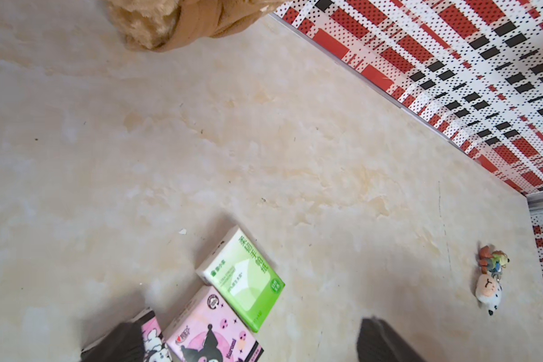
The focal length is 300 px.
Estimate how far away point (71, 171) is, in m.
0.255
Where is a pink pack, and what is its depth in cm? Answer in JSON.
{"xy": [211, 341], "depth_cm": 24.7}
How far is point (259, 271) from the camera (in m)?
0.286
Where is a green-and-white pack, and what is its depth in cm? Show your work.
Pixel: (234, 268)
Endpoints: (215, 248), (272, 306)
Size in pixels = sqrt((272 - 215)**2 + (306 - 248)**2) = 81 px
Actual size ~ 7.5 cm
Distance = focal length * actual size / size in pixels = 300 * 7.5 / 81 = 27.8 cm
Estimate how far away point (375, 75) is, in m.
0.567
